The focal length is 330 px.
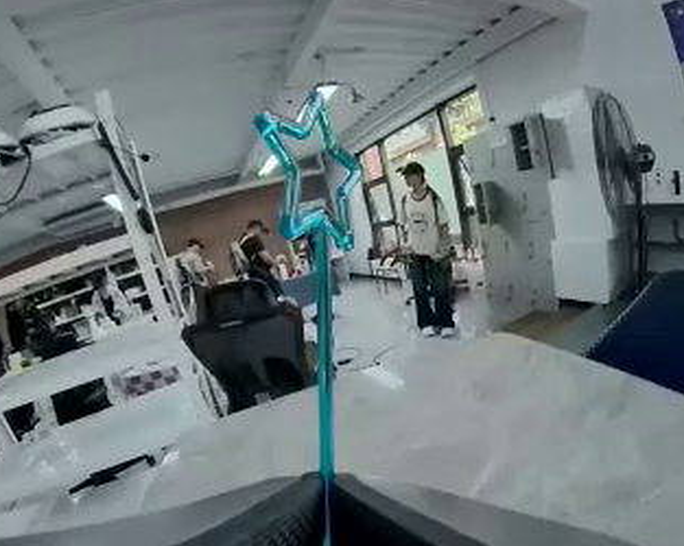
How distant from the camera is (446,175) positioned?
202.68 inches

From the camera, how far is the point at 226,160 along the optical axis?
5.44 metres

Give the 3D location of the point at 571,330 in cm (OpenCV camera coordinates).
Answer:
(192.9, 44.4, 244.7)

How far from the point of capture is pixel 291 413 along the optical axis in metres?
0.52

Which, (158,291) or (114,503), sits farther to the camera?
(114,503)

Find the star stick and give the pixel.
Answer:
(324, 381)

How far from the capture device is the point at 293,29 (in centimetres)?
268.3

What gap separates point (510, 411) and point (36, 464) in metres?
2.22

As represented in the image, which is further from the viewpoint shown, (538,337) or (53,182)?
(538,337)

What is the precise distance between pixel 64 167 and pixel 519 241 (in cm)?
391.9

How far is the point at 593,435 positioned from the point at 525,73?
13.973 ft

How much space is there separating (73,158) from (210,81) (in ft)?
8.06

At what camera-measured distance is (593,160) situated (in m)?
2.57

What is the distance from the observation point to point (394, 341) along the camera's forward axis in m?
3.84

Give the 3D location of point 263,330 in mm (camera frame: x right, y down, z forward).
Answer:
(-355, 259, 1443)

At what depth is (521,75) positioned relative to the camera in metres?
3.33

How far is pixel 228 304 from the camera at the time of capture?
1429 millimetres

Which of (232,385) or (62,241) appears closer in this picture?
(232,385)
